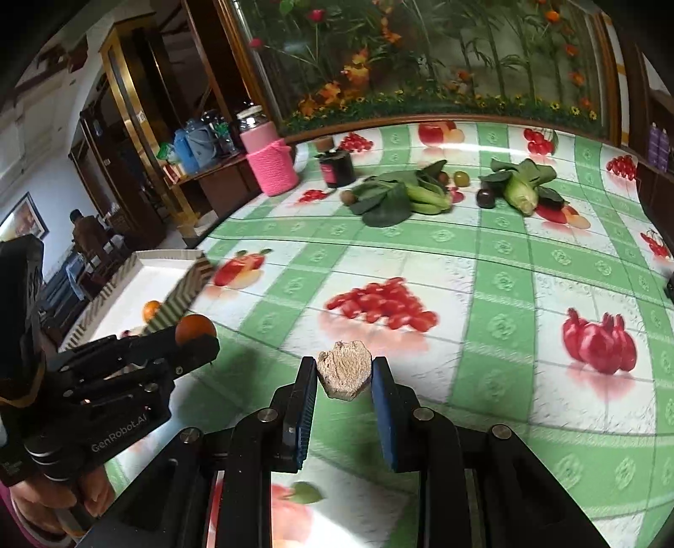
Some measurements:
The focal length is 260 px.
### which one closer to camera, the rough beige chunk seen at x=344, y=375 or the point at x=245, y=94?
The rough beige chunk seen at x=344, y=375.

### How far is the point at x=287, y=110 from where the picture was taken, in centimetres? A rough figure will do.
115 centimetres.

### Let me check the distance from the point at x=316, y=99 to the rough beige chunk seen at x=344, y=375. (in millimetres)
1399 millimetres.

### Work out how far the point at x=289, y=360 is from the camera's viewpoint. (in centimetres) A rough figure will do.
20 centimetres.

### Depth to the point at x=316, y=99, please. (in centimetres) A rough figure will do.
103 centimetres.

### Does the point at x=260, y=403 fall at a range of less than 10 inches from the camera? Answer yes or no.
Yes.

